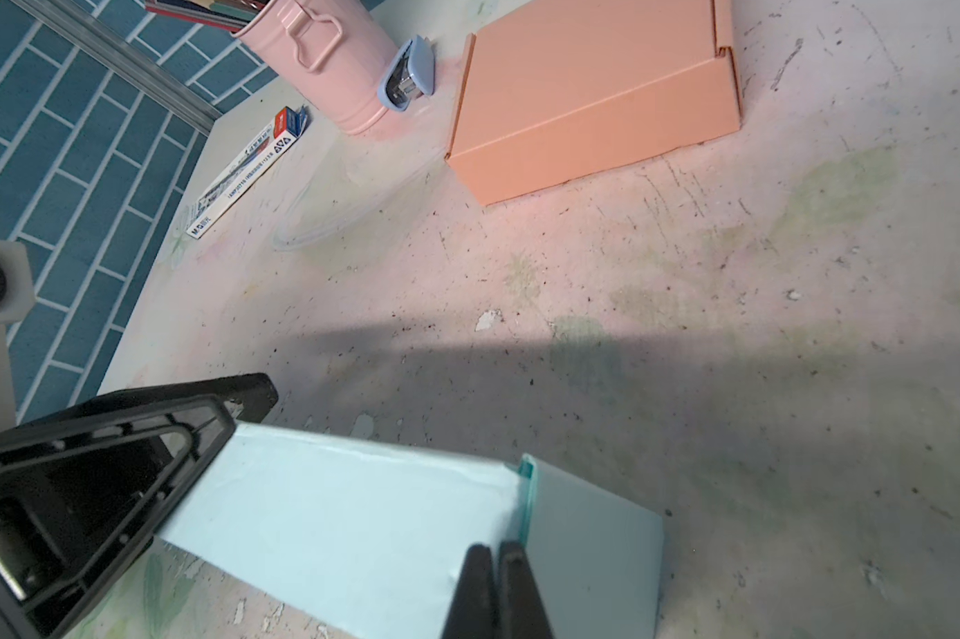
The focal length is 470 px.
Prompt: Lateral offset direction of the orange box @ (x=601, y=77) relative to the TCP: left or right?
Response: Right

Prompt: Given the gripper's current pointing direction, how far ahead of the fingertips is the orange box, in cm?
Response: About 19 centimeters

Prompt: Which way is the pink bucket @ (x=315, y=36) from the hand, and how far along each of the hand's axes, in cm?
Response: 13 centimeters to the left; 10 centimeters up; 36 centimeters forward

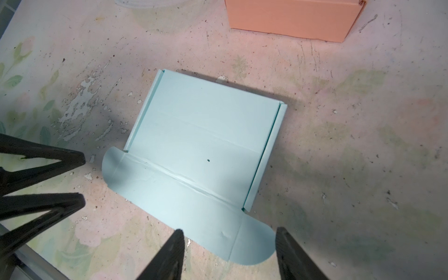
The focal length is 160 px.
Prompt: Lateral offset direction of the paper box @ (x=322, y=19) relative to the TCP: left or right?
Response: Right

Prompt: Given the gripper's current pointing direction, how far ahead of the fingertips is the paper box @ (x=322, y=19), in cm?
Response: About 15 centimeters

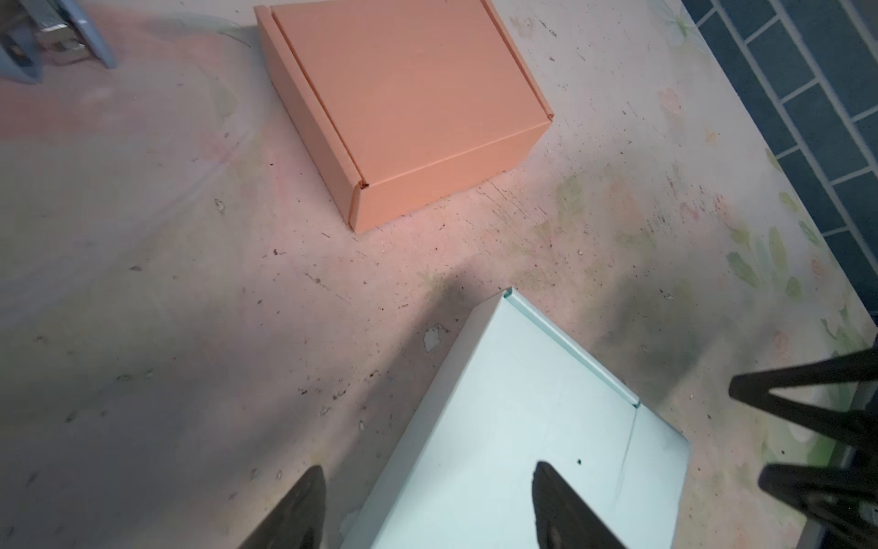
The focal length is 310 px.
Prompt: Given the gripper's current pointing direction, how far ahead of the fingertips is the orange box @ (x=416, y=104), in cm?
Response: About 14 centimeters

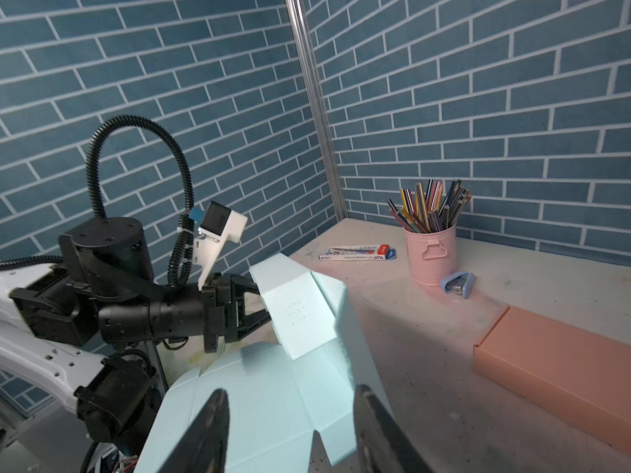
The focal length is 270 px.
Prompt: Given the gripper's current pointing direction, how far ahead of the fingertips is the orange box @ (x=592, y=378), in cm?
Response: About 14 centimeters

